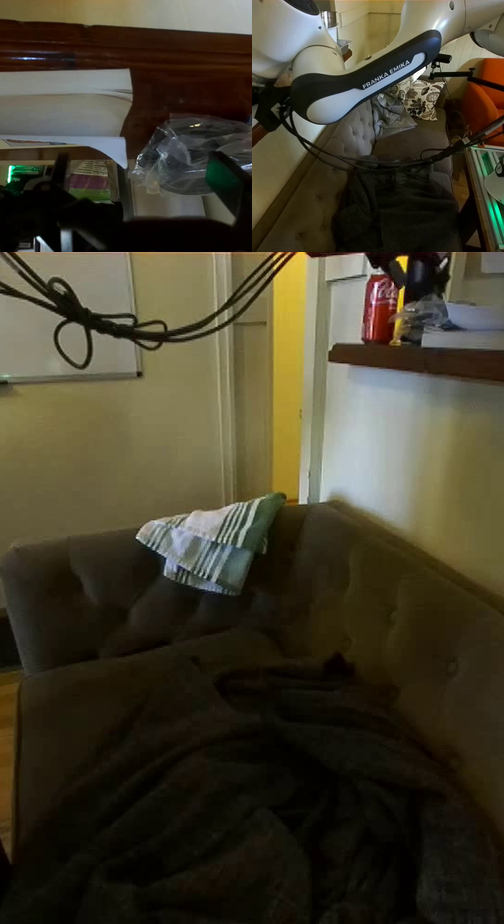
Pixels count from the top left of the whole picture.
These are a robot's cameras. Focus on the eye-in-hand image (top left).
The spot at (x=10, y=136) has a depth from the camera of 24.6 centimeters.
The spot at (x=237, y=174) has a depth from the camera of 13.7 centimeters.
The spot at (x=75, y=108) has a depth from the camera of 21.9 centimeters.
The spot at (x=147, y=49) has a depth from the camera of 22.3 centimeters.
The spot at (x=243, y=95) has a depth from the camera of 28.5 centimeters.
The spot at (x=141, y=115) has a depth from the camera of 30.5 centimeters.
